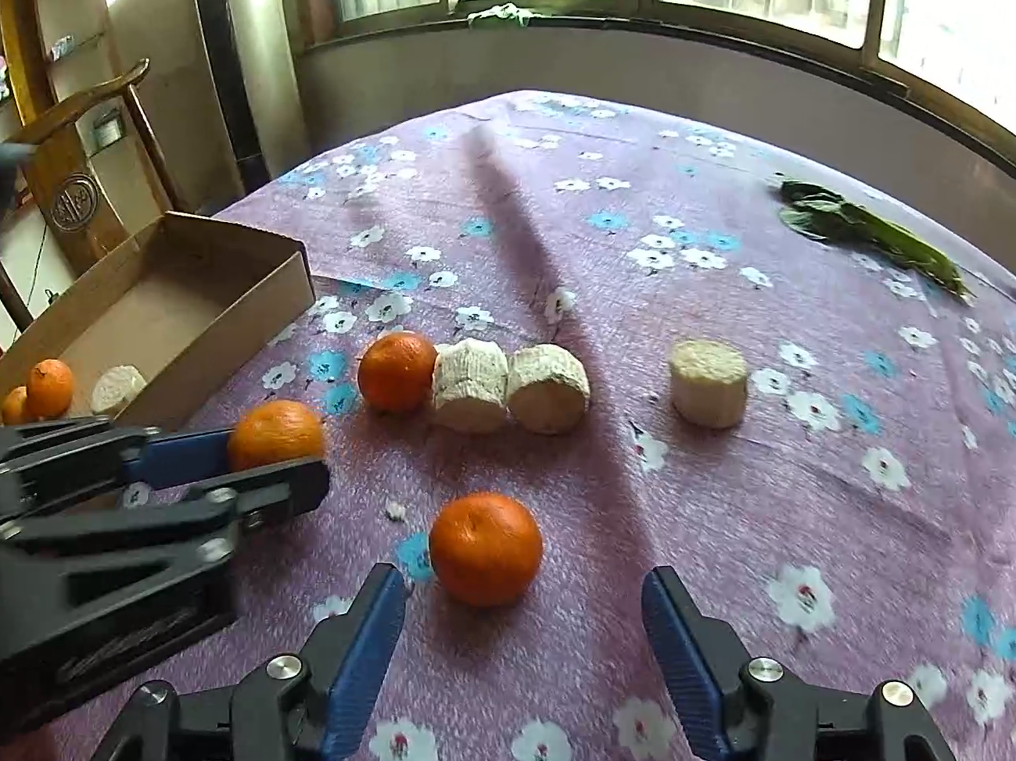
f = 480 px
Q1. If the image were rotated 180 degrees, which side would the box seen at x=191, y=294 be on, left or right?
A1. right

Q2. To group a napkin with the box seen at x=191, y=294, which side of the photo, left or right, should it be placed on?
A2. left

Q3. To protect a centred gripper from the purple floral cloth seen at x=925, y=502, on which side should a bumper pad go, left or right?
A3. right

